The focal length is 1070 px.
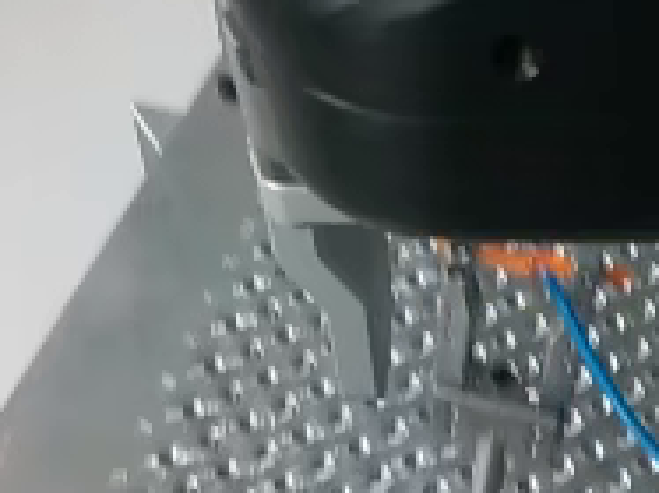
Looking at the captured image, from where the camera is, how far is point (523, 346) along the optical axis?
39.6cm

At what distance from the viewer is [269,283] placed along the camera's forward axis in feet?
1.387

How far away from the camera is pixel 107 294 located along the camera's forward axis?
422mm

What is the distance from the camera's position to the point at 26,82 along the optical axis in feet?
1.855

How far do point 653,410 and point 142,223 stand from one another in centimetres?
21.4

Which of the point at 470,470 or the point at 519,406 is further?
the point at 470,470

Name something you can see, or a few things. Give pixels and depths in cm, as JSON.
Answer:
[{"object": "clip", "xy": [498, 410], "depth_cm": 23.2}]

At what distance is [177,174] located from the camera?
465 mm

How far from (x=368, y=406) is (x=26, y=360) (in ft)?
0.470

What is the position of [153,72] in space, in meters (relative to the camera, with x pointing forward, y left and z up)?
(0.572, 0.087, 0.088)

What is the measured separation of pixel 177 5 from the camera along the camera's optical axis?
61.0 cm

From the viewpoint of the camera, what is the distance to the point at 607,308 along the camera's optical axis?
1.339 feet

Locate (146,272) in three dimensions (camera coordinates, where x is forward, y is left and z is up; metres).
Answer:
(0.428, 0.069, -0.011)

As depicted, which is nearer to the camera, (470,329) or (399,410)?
(470,329)

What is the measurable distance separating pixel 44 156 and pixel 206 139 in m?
0.091

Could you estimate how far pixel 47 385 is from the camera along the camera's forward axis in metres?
0.394

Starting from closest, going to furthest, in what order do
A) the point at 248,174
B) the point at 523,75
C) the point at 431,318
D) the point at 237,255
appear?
1. the point at 523,75
2. the point at 431,318
3. the point at 237,255
4. the point at 248,174

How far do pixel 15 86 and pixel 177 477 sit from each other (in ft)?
0.885
